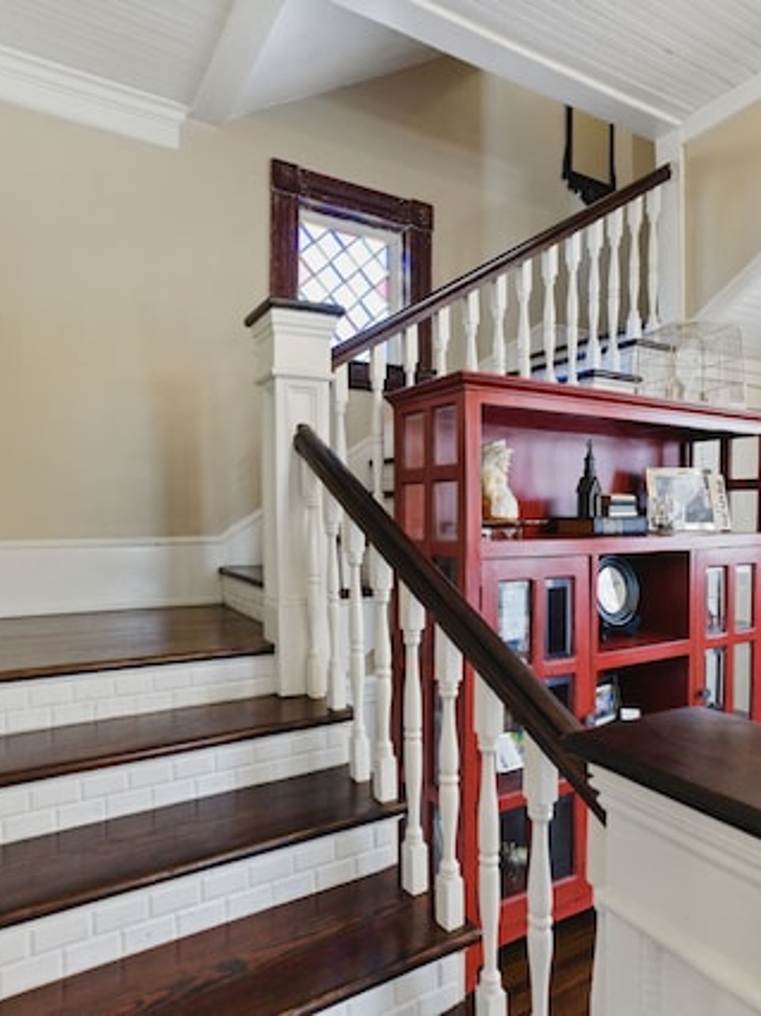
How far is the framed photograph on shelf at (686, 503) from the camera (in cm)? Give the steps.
Edges: (646, 499), (714, 499)
Physical size ≈ 24.3 cm
Size in pixels = 714 − 646 = 68 px
Focal length ≈ 660 px
Distance from the camera = focal length × physical size / size in pixels = 660 × 24.3 / 68 = 235.9 cm
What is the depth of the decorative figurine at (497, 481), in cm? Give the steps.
Edges: (494, 440), (502, 522)
Physical size ≈ 24.9 cm
Size in pixels = √((502 − 494)² + (522 − 440)²) = 82 px
Distance from the camera = focal length × physical size / size in pixels = 660 × 24.9 / 82 = 200.4 cm
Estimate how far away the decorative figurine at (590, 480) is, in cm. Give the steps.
Edges: (589, 441), (589, 519)
Physical size ≈ 25.8 cm
Size in pixels = 519 − 441 = 78 px
Distance from the camera = focal length × physical size / size in pixels = 660 × 25.8 / 78 = 218.3 cm
